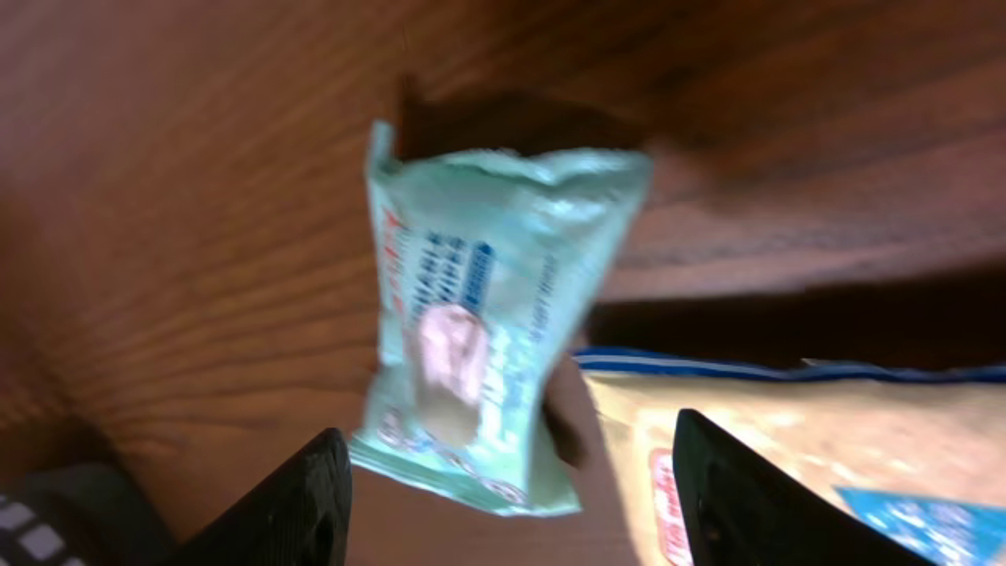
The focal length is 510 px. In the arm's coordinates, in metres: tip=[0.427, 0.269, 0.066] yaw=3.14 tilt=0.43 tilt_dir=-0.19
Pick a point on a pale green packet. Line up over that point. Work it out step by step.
Pale green packet: at (500, 225)
Where the gripper would land: (595, 320)
Error right in the picture ~ -0.017 m
Error up in the picture ~ 0.036 m
Picture right, in the arm's axes = (cos(yaw), sin(yaw)) = (cos(3.14), sin(3.14)) = (-1.000, 0.002)
Picture up, in the arm's axes = (-sin(yaw), cos(yaw)) = (-0.002, -1.000)
Move = error right * picture right + error up * picture up = -0.017 * (-1.000, 0.002) + 0.036 * (-0.002, -1.000) = (0.017, -0.036) m
Goal = tip + move = (0.427, 0.269) + (0.017, -0.036) = (0.444, 0.233) m
Distance to move = sqrt(0.017**2 + (-0.036)**2) = 0.040 m
Lined up before the move (within 0.02 m)? 0.040 >= 0.02, so no
